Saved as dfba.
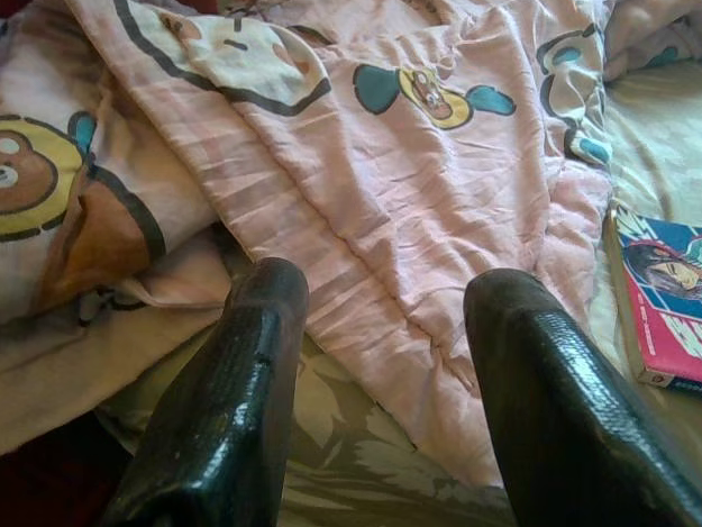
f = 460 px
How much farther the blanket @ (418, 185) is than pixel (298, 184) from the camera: 5.0 cm.
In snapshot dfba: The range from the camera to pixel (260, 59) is 32.4 cm.
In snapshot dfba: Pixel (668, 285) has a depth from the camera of 31.8 cm.
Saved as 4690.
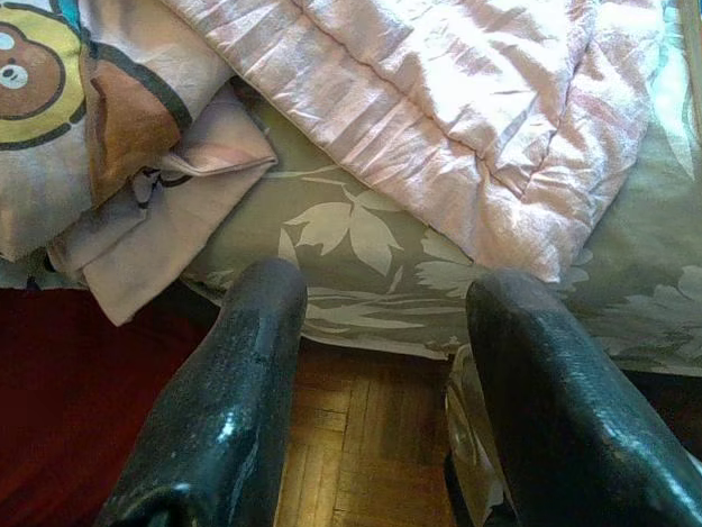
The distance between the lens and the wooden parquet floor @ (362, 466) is 61.3 cm.
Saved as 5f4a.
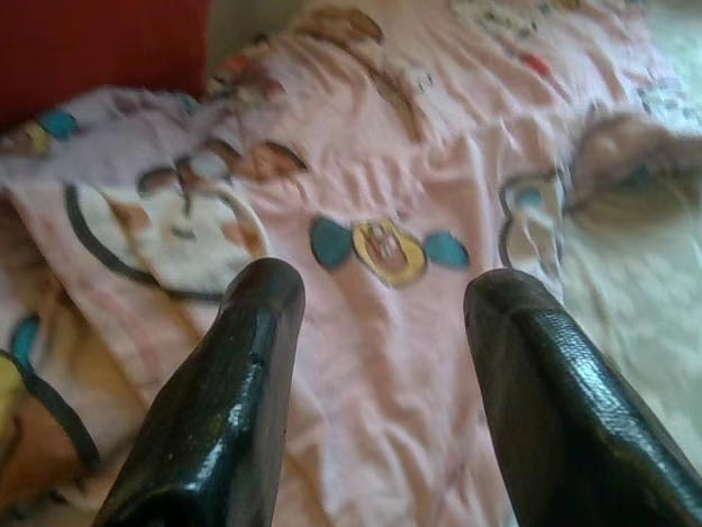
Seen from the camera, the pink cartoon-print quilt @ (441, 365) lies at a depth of 36.4 cm.
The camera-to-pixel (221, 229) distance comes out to 34.5 cm.
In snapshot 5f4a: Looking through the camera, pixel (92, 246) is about 30.7 cm away.
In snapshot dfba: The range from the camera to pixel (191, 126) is 28.7 cm.
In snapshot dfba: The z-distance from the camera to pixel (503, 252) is 31.6 cm.
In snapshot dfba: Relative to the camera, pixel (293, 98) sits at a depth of 32.2 cm.
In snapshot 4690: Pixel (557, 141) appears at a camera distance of 25.5 cm.
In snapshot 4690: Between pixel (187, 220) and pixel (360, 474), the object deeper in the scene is pixel (360, 474).
